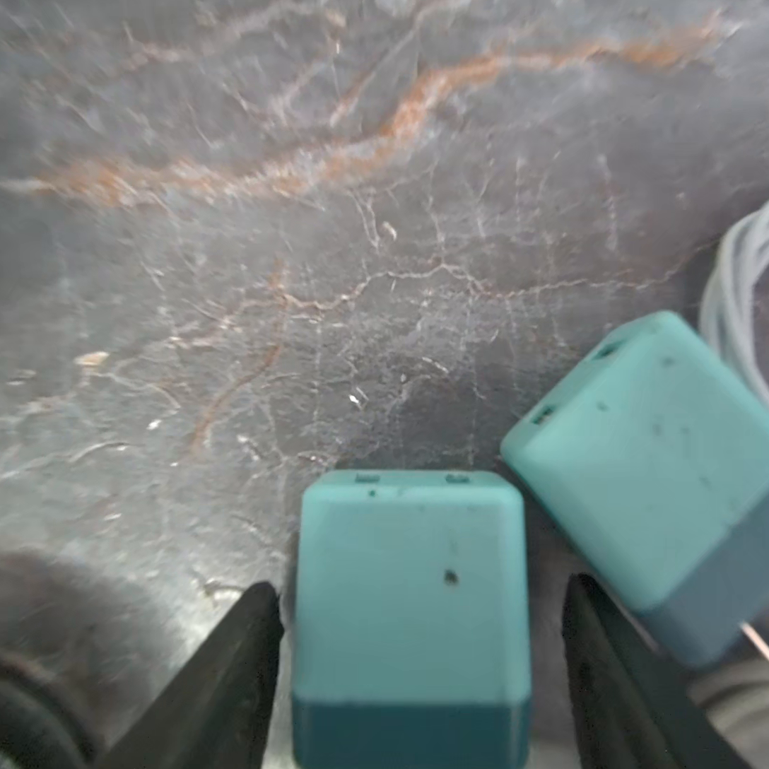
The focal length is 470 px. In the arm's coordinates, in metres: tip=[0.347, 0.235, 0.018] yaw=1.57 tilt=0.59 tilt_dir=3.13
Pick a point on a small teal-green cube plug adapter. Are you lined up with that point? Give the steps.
Small teal-green cube plug adapter: at (408, 554)
Where the gripper would land: (417, 620)
Gap right in the picture ≈ -0.002 m
Gap up in the picture ≈ 0.016 m
Picture right, in the arm's axes = (cos(yaw), sin(yaw)) = (cos(1.57), sin(1.57)) = (0.001, 1.000)
Picture up, in the arm's axes = (-sin(yaw), cos(yaw)) = (-1.000, 0.001)
Move = gap right × picture right + gap up × picture up = -0.002 × (0.001, 1.000) + 0.016 × (-1.000, 0.001) = (-0.016, -0.002) m
Goal = tip + move = (0.347, 0.235) + (-0.016, -0.002) = (0.331, 0.233) m
Length of the move = √((-0.016)² + (-0.002)²) = 0.016 m
Lined up (within 0.02 m)? 0.016 < 0.02, so yes
